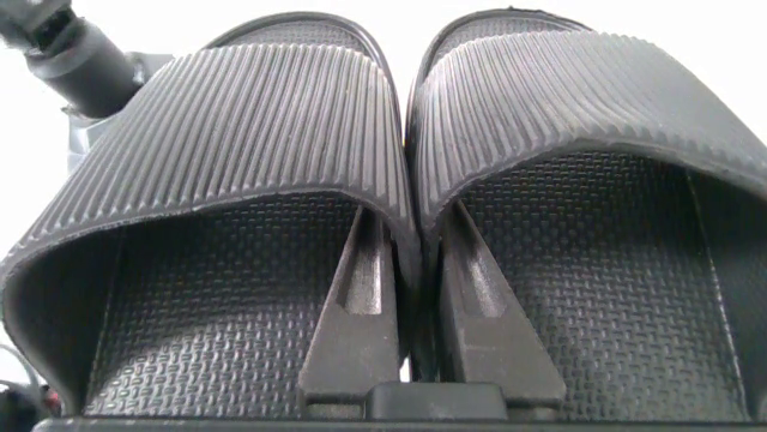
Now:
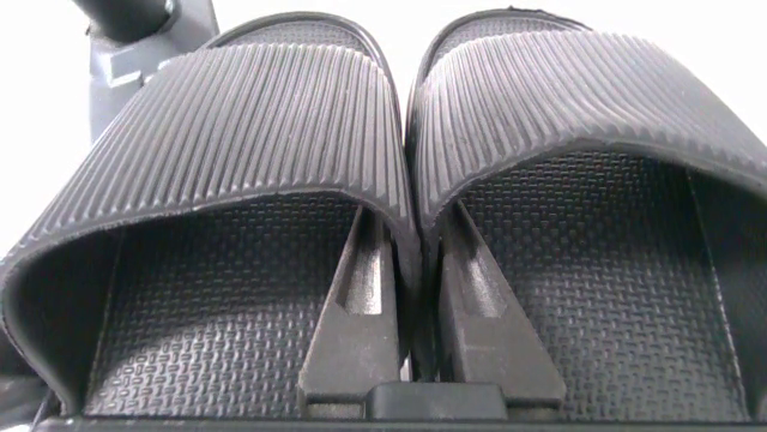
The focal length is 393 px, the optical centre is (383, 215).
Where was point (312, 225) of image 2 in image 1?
moved
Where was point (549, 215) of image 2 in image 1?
moved
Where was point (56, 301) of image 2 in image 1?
on the gripper
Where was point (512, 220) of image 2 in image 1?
moved
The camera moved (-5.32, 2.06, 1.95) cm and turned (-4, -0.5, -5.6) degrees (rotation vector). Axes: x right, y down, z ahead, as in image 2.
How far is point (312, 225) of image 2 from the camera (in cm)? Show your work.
Match in image 1: it moved, so can't triangulate
Depth by eye ≈ 11.7 cm
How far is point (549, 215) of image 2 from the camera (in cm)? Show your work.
Match in image 1: it moved, so can't triangulate
Depth by eye ≈ 11.8 cm
